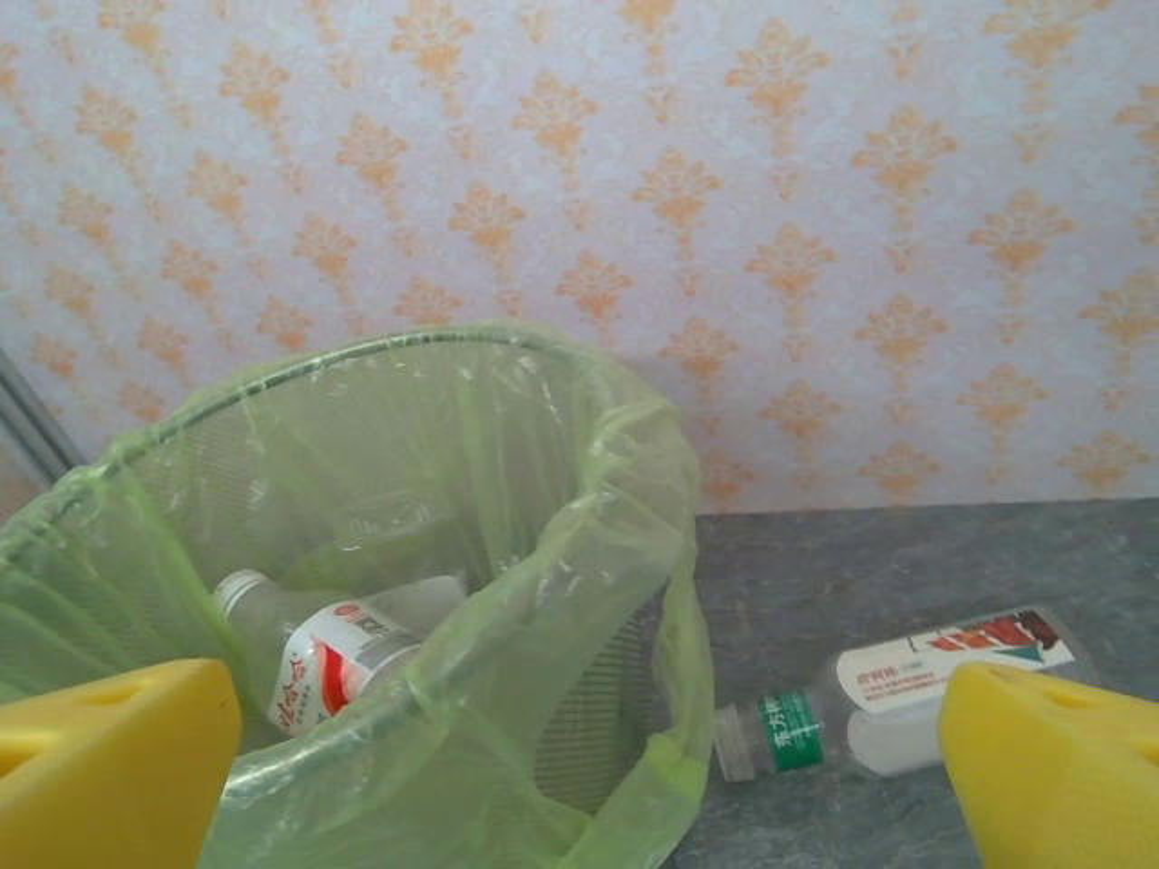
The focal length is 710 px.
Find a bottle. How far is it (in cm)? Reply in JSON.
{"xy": [866, 714], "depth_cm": 37.8}
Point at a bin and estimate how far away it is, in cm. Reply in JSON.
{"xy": [493, 451], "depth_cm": 38.7}
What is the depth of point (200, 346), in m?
0.66
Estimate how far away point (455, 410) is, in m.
0.39
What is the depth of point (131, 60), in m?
0.51
